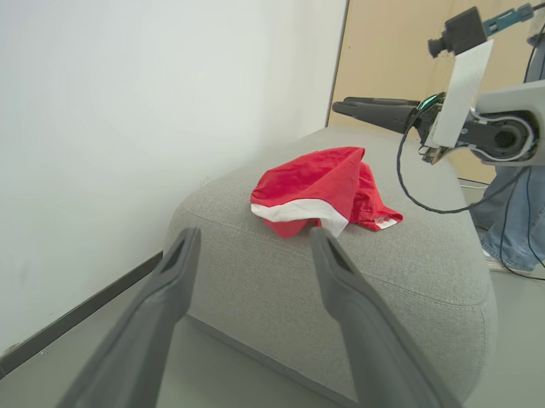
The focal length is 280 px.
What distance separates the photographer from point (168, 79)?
724mm

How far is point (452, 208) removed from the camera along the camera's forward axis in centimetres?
54.4

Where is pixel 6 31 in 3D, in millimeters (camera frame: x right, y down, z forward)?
(-425, -279, 409)

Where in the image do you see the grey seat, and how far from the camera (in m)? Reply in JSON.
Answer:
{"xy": [409, 272], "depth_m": 0.386}

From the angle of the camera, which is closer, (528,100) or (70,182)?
(528,100)

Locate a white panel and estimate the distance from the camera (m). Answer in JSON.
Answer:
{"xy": [304, 208], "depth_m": 0.379}

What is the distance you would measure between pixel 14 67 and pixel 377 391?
0.65m

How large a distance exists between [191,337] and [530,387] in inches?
30.85

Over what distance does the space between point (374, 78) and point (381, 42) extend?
0.19 meters

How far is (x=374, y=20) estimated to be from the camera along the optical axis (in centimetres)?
156.5

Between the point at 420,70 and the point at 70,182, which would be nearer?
the point at 70,182

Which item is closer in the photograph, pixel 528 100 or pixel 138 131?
pixel 528 100

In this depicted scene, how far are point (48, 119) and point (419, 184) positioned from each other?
782mm

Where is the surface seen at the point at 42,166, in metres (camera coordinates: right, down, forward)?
(-0.445, -0.073, 0.507)

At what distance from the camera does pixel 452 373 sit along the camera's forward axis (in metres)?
0.36

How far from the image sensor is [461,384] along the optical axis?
35.3 cm

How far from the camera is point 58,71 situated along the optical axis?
1.619ft

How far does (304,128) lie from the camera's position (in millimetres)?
1753

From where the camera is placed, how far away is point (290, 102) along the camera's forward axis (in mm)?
1477
